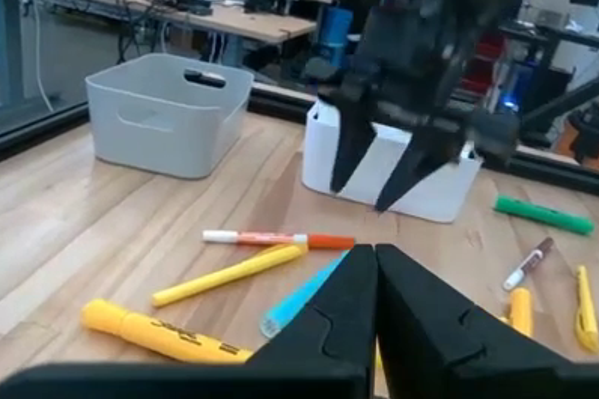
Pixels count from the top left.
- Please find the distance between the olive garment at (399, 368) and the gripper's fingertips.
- Not in view
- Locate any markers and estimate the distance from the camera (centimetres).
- (330, 241), 44.2 centimetres
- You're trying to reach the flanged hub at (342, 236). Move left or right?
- Not in frame
